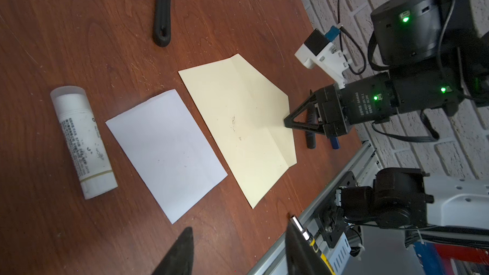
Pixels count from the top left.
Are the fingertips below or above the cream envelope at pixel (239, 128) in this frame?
below
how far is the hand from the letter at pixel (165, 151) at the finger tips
0.16 m
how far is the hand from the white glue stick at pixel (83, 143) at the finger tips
0.16 m
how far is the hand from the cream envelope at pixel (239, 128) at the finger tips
0.22 m
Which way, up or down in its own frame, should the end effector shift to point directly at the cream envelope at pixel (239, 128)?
down
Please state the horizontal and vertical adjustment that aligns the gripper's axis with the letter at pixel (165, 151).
0.09 m to the left and 0.03 m down
